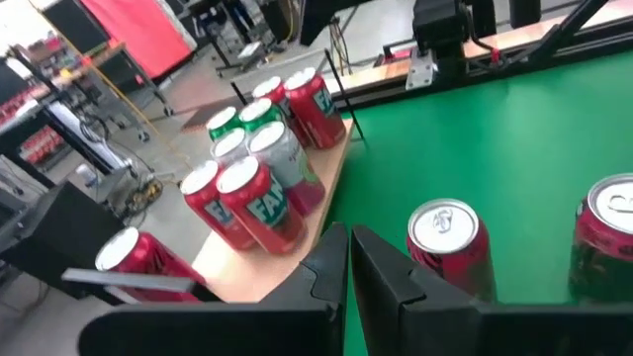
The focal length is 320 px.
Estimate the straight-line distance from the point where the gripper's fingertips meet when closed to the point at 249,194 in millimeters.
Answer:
247

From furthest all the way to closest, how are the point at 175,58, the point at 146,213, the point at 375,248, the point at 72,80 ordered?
the point at 175,58, the point at 72,80, the point at 146,213, the point at 375,248

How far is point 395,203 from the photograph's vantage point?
460 mm

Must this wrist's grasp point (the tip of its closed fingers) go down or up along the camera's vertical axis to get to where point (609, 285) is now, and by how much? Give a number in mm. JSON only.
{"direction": "down", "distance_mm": 57}

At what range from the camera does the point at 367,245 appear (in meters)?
0.086

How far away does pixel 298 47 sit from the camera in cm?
382.3

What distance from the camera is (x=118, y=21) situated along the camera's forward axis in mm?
4509

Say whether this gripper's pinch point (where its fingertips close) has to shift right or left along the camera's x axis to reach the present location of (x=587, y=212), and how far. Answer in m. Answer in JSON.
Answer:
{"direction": "right", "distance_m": 0.175}

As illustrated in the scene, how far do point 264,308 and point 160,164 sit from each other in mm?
3477

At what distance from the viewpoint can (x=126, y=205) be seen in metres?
2.788

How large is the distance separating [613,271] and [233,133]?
16.19 inches

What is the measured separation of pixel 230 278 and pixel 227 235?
5.8 cm

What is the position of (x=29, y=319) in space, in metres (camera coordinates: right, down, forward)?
(-1.970, 0.945, 2.155)

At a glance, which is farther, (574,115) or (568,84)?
(568,84)

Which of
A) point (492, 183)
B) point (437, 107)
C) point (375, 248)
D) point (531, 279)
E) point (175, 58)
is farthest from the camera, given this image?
point (175, 58)

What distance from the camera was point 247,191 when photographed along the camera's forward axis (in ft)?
1.117

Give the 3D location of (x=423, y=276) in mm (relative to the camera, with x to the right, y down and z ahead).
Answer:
(22, 20, 68)

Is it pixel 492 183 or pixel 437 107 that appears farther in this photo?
pixel 437 107

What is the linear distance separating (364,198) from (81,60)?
3.942 meters

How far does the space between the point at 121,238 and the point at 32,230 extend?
2.005 m

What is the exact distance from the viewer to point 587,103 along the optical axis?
442mm

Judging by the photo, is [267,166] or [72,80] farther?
[72,80]

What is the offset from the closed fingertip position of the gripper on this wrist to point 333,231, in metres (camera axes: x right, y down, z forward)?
(-0.006, -0.004, -0.012)

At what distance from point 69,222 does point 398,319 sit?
2572mm

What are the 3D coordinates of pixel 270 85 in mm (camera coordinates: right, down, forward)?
(-79, -155, 520)

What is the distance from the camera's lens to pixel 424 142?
527mm

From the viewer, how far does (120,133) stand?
4148 millimetres
